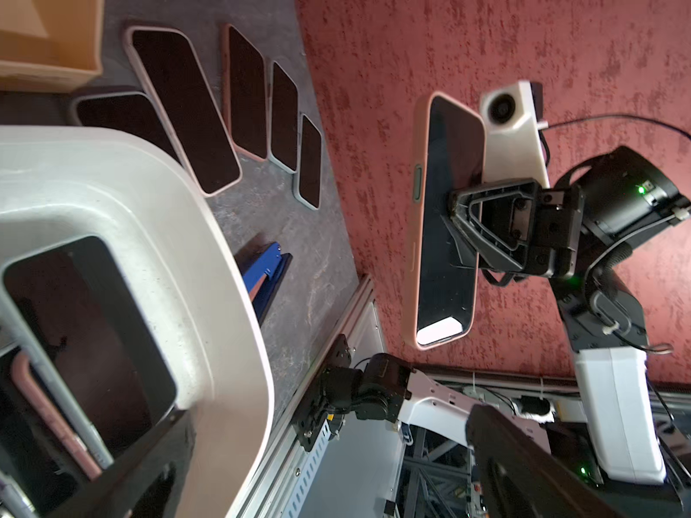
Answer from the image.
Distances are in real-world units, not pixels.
<question>Between pixel column 634, row 387 and pixel column 190, row 25, how far is it? Reply in plain English.</question>
<answer>Going straight from pixel column 190, row 25 to pixel column 634, row 387 covers 58.6 centimeters.</answer>
<question>Not the pixel distance, the real one: how far is pixel column 21, row 436 from pixel column 27, row 86? Reply in plain English.</question>
<answer>The distance from pixel column 21, row 436 to pixel column 27, row 86 is 20.4 centimeters.</answer>
<question>distance from camera to pixel column 236, row 42? Reply in plain English.</question>
<answer>The distance from the camera to pixel column 236, row 42 comes out to 36.8 centimeters.</answer>
<question>How far does the camera sit from pixel column 565, row 262? Reply in plain English.</question>
<answer>In camera coordinates, pixel column 565, row 262 has a depth of 21.6 centimeters.</answer>
<question>Which is closest to the camera between pixel column 634, row 387 and pixel column 21, row 436? Reply in plain English.</question>
<answer>Of pixel column 634, row 387 and pixel column 21, row 436, the one in front from the camera's view is pixel column 21, row 436.</answer>
<question>Given pixel column 27, row 86 and pixel column 190, row 25, return the one farther from the camera. Reply in plain English.</question>
<answer>Seen from the camera, of pixel column 27, row 86 and pixel column 190, row 25 the further one is pixel column 190, row 25.</answer>
<question>How far from pixel column 34, row 184 is pixel column 565, row 262? Reply in plain English.</question>
<answer>The distance of pixel column 565, row 262 from pixel column 34, row 184 is about 36.5 centimeters.</answer>
<question>How far is pixel column 34, row 184 from where the picture was taken? Reply in plain English.</question>
<answer>The distance from the camera to pixel column 34, row 184 comes out to 18.0 centimeters.</answer>
